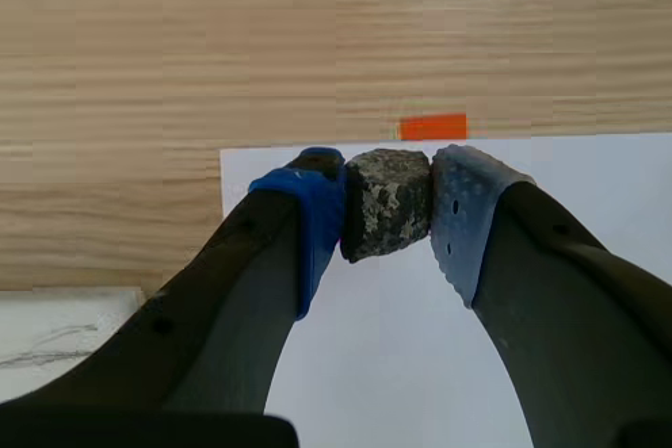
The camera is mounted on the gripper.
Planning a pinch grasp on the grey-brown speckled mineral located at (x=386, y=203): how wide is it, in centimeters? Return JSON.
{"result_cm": 2.4}
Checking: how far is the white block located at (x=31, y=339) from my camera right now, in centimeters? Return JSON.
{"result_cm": 15.4}
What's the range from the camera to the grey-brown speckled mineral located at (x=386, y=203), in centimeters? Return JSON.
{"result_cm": 13.8}
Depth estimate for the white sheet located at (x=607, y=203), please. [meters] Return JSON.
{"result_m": 0.160}
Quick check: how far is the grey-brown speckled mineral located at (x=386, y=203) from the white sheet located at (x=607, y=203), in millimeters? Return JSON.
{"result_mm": 72}
